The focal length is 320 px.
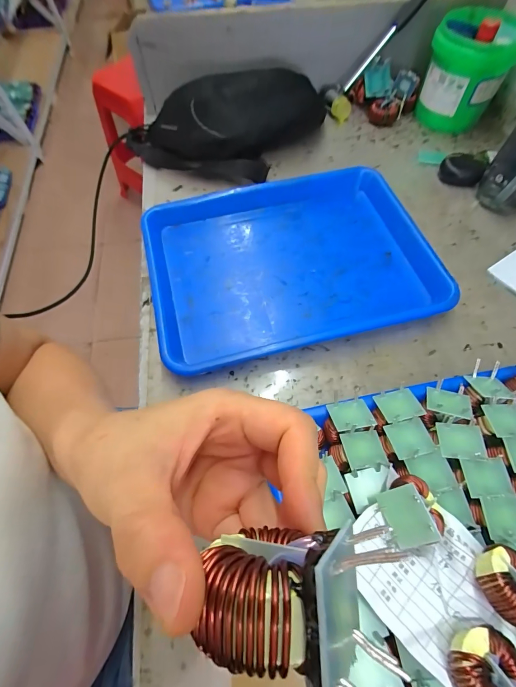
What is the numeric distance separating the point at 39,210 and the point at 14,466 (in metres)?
1.991

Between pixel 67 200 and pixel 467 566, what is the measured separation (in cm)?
213.2

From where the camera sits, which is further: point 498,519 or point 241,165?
point 241,165

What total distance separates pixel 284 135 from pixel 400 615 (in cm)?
59.4

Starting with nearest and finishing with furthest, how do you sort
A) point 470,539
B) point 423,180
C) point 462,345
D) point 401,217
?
point 470,539, point 462,345, point 401,217, point 423,180

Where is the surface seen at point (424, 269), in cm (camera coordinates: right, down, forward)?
(19.6, -8.7, 37.8)

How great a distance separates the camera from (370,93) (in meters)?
0.535

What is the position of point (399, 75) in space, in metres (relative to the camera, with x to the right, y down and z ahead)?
(0.223, -0.424, 0.507)

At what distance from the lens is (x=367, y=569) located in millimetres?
214

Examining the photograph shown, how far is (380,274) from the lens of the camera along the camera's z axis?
1.297 ft

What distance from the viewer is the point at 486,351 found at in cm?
35.2

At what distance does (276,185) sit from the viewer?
1.434 feet

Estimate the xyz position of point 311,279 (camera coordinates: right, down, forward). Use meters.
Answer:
(0.066, -0.079, 0.396)

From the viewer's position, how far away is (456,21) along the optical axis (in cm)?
44.7

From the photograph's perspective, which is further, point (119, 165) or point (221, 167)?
point (119, 165)

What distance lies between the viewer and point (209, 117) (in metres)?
0.502

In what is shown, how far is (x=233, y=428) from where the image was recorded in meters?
0.128

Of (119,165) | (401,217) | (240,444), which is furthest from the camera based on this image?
(119,165)

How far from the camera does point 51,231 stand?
1609mm

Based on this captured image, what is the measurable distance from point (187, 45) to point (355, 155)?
324 millimetres

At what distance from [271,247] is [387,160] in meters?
0.261

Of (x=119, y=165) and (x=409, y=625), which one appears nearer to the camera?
(x=409, y=625)

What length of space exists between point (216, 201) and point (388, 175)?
0.268 m
